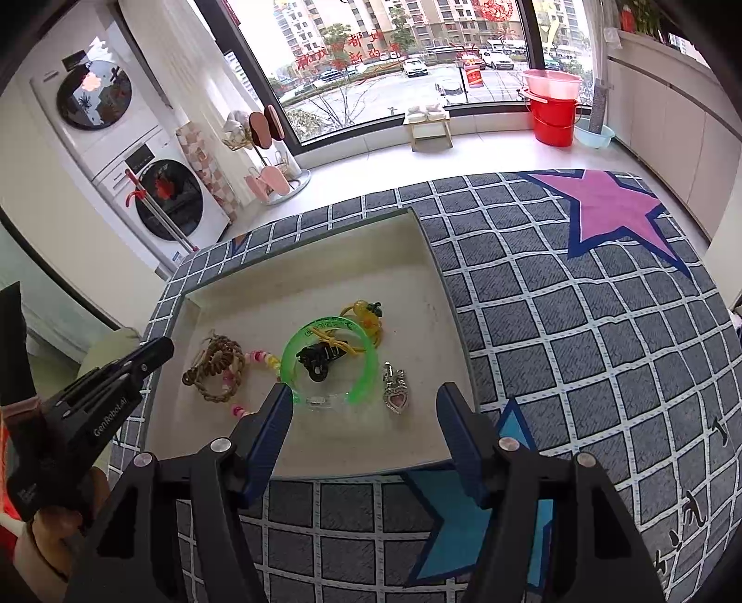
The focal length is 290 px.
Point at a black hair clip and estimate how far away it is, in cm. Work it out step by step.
Position in the image: (320, 360)
Opposite edges: (305, 347), (329, 366)
Apparent span = √((329 − 305)² + (366 − 347)²) = 31 px
Real span ≈ 2.3 cm
Depth = focal length × real span ÷ apparent span = 290 × 2.3 ÷ 31 = 21.5 cm
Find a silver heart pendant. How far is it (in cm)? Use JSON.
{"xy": [395, 393], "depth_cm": 18.2}
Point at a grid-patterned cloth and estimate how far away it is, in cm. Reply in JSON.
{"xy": [557, 302], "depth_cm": 18.2}
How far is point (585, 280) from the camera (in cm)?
18.0
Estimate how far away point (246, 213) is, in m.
1.73
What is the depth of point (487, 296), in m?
0.21
